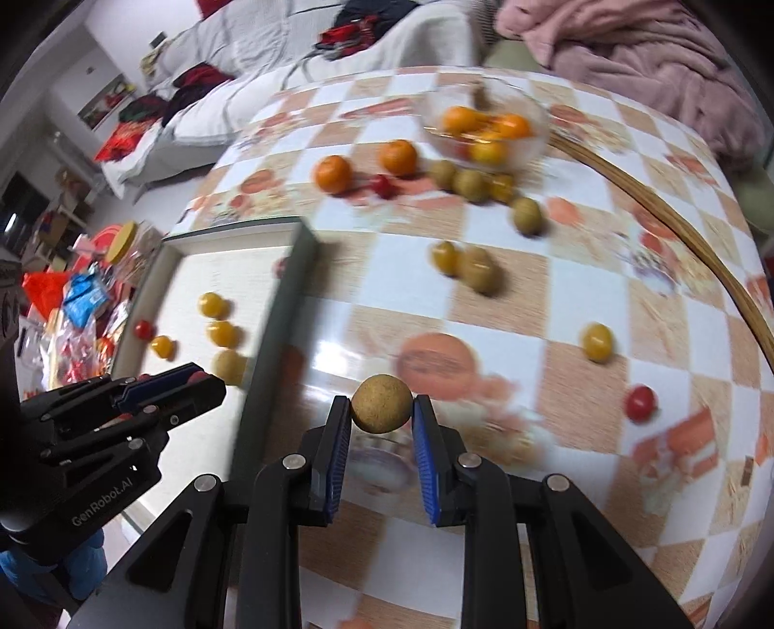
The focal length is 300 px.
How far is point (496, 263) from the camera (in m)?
0.194
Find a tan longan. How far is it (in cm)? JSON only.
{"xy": [381, 404], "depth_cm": 11.1}
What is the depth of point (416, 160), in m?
0.231
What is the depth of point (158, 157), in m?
1.218
